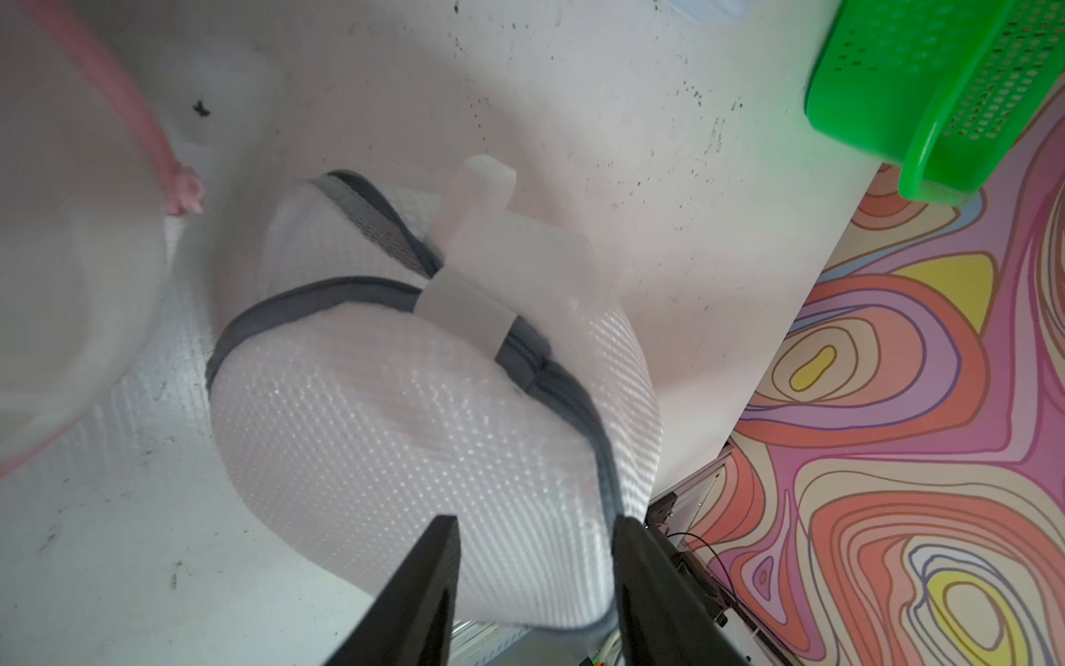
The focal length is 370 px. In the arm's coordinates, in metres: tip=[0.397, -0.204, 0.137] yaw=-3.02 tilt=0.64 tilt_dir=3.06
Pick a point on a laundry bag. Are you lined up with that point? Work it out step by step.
Laundry bag: at (94, 181)
Going straight down, the gripper lands at: (383, 319)
Error right in the image ≈ -0.055 m
Error up in the image ≈ 0.077 m
Image right, in the arm's axes = (cos(yaw), sin(yaw)) = (cos(-3.02), sin(-3.02)) = (-0.993, -0.121)
Image up, in the arm's axes = (-sin(yaw), cos(yaw)) = (0.121, -0.993)
Move = error right × image right + error up × image up = -0.055 × (-0.993, -0.121) + 0.077 × (0.121, -0.993) = (0.064, -0.070) m
Goal = tip + move = (0.397, -0.204) + (0.064, -0.070) = (0.461, -0.274) m
Distance to move = √(0.064² + (-0.070)²) = 0.095 m
Lined up (within 0.02 m)? 0.095 ≥ 0.02, so no
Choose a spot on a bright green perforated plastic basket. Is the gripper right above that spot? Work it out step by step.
Bright green perforated plastic basket: at (933, 75)
Going straight down, the gripper lands at: (383, 319)
Error right in the image ≈ 0.333 m
Error up in the image ≈ 0.087 m
Image right, in the arm's axes = (cos(yaw), sin(yaw)) = (cos(-3.02), sin(-3.02)) = (-0.993, -0.121)
Image up, in the arm's axes = (-sin(yaw), cos(yaw)) = (0.121, -0.993)
Move = error right × image right + error up × image up = 0.333 × (-0.993, -0.121) + 0.087 × (0.121, -0.993) = (-0.320, -0.127) m
Goal = tip + move = (0.397, -0.204) + (-0.320, -0.127) = (0.077, -0.331) m
Distance to move = √((-0.320)² + (-0.127)²) = 0.344 m
Lined up (within 0.02 m)? 0.344 ≥ 0.02, so no
